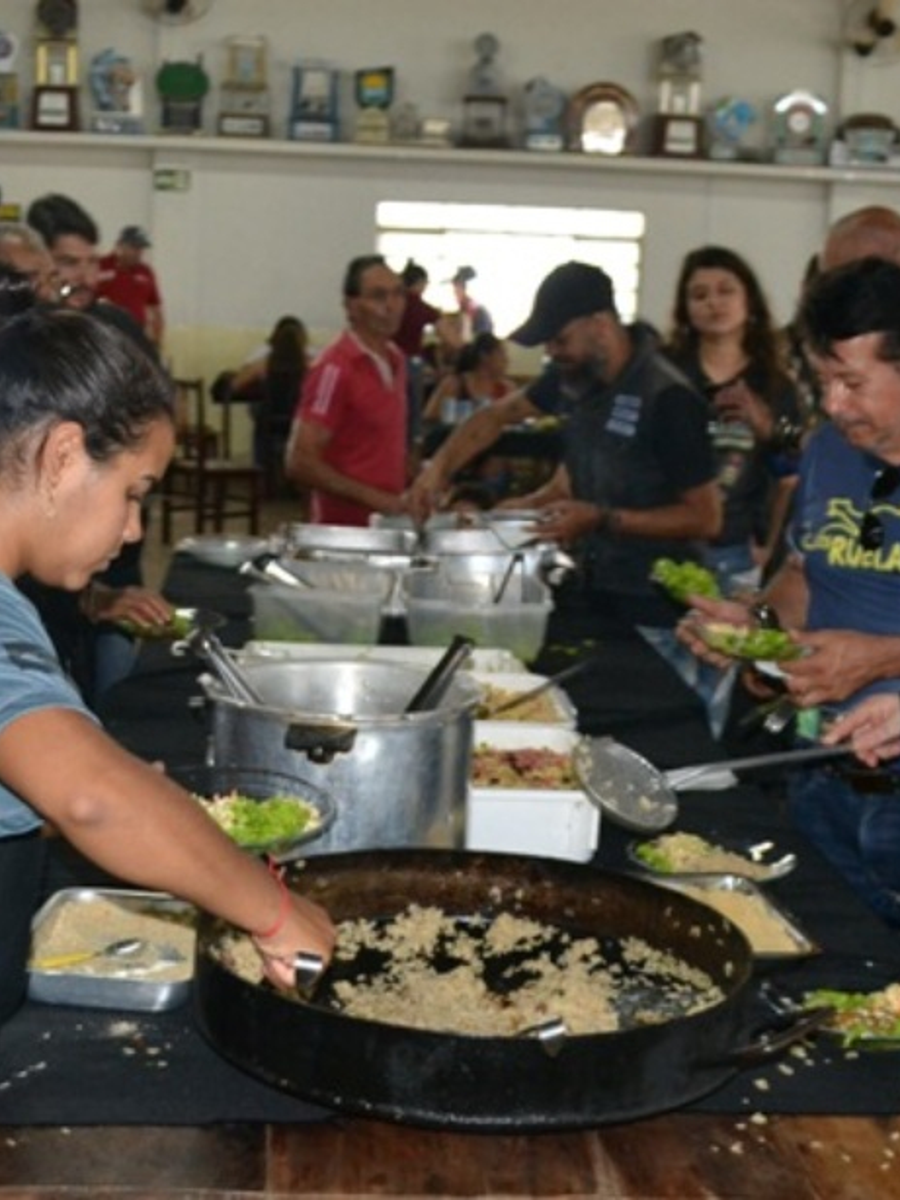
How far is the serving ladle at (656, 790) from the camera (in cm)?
241.0
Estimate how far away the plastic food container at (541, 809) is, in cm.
226.0
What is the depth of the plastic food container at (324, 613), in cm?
340.6
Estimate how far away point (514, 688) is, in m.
2.971
